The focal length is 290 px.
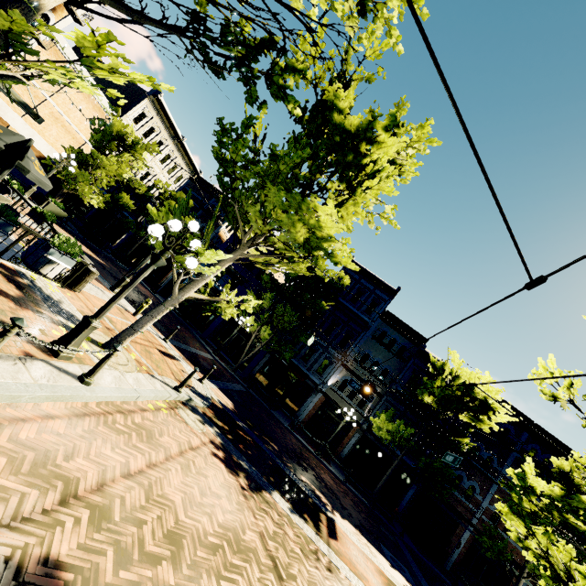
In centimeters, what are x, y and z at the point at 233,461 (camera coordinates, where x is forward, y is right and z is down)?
(805, -165, 462)

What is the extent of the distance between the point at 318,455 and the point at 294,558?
13.2 metres

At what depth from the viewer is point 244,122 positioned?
6.00 m

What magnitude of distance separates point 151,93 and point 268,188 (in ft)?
93.7

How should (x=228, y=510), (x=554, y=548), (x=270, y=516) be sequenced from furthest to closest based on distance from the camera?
1. (x=554, y=548)
2. (x=270, y=516)
3. (x=228, y=510)

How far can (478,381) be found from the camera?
16.4 metres

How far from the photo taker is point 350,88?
24.2ft

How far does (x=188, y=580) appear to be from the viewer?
3746 mm

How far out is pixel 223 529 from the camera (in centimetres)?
518

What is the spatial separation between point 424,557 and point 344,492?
6.60m

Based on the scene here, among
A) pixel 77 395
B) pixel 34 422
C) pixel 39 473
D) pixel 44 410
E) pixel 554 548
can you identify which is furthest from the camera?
pixel 554 548

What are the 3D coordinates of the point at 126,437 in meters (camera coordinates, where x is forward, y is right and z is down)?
(5.30, -3.01, 2.61)

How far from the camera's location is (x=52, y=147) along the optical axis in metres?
22.5

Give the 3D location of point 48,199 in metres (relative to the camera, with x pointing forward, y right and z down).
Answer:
(17.61, -14.72, -5.64)

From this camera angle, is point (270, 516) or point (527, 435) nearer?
point (270, 516)

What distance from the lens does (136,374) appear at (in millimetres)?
7617

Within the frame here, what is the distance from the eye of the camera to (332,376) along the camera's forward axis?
24.2 meters

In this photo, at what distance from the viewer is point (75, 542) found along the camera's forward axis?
308 centimetres

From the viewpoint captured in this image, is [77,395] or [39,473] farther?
[77,395]

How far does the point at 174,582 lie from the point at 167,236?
5343mm

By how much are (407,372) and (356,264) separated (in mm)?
10262

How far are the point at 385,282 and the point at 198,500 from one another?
929 inches

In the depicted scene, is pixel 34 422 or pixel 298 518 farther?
pixel 298 518
